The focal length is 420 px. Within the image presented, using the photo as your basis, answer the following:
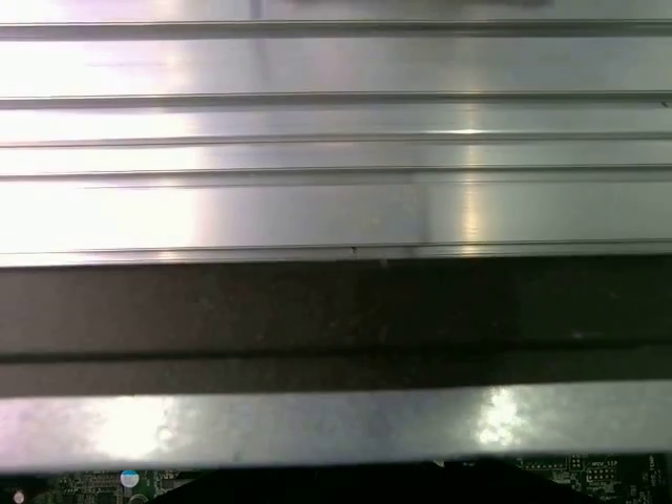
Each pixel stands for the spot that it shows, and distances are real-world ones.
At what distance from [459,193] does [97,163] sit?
18.7 cm

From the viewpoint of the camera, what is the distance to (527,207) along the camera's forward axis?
0.217 m

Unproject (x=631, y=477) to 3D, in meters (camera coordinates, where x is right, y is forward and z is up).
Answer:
(0.132, 0.184, -0.099)

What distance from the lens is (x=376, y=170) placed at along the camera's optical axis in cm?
21.5

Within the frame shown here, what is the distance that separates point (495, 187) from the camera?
0.714ft

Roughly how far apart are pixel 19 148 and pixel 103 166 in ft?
0.138

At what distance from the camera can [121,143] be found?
0.685ft

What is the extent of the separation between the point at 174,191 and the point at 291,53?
0.306 feet

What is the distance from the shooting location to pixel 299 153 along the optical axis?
0.213 metres

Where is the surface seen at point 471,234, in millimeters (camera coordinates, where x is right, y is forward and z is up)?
(70, 214, 12)

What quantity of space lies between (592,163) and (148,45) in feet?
0.781

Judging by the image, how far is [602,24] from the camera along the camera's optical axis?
21.8 cm

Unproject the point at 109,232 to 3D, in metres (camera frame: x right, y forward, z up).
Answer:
(-0.116, 0.211, 0.013)

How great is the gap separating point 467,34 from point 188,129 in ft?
0.505

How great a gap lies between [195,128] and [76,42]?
0.246ft

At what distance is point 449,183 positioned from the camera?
0.217m

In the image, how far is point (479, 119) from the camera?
21.7 centimetres

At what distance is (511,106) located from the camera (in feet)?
0.716
